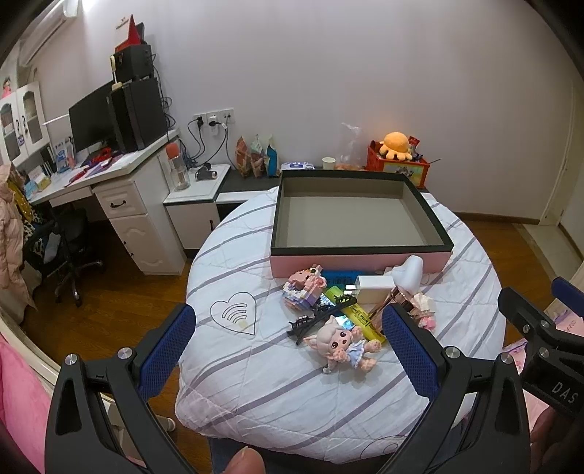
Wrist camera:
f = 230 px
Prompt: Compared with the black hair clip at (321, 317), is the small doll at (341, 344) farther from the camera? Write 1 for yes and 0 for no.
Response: 0

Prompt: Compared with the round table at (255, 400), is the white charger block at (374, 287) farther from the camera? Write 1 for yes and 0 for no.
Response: 1

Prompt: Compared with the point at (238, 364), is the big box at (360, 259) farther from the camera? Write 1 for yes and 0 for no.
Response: 1

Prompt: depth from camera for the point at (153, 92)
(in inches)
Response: About 33.9 inches.

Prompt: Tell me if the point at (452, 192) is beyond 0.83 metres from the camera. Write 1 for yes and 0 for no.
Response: 1

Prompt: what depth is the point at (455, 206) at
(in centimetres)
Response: About 144.8 centimetres.

